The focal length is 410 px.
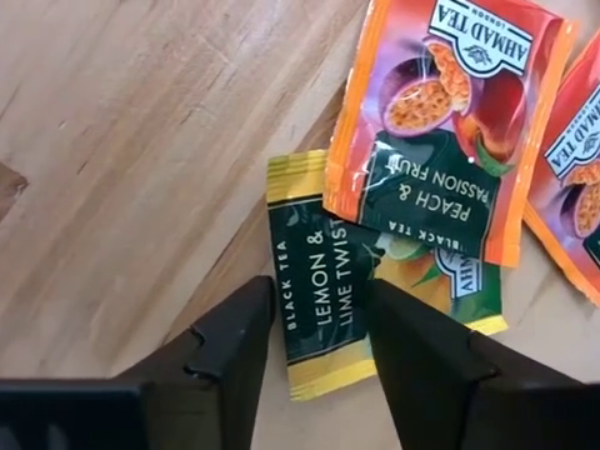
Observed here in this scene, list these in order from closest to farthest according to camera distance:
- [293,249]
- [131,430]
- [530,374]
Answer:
[131,430]
[530,374]
[293,249]

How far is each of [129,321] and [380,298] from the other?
53mm

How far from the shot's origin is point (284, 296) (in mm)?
88

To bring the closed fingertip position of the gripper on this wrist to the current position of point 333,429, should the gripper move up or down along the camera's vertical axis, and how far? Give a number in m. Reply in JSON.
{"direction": "down", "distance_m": 0.029}

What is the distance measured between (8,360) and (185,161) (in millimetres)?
48

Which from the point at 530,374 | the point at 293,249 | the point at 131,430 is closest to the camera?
the point at 131,430

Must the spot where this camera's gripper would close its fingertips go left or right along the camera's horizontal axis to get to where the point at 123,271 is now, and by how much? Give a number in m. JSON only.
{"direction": "left", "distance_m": 0.039}

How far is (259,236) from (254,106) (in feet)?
0.08

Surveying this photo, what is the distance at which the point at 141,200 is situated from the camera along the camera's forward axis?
0.07m

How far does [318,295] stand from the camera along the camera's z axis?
0.301 feet

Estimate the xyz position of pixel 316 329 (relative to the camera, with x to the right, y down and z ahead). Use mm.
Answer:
(4, 24, 92)

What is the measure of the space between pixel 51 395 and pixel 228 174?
4.9 centimetres

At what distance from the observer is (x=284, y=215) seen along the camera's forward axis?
0.08 m

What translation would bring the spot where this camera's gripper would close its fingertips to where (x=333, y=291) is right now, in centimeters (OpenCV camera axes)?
(0.1, -0.5, -1.7)

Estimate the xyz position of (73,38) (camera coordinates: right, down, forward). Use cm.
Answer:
(-3.7, -3.0, 6.4)

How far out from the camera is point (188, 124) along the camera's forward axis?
71 millimetres

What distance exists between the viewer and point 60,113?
65mm

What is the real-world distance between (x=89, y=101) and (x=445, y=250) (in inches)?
3.17

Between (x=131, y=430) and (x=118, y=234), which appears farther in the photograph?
(x=118, y=234)

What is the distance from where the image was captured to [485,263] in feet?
0.32

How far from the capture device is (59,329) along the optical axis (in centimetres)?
7.2

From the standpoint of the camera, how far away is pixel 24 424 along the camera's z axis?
0.111ft

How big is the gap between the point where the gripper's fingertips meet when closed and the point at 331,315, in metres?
0.02

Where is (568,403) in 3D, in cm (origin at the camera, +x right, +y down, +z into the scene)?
(2.8, 1.9, 4.3)

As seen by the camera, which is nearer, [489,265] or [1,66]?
[1,66]

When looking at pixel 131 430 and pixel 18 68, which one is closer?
pixel 131 430
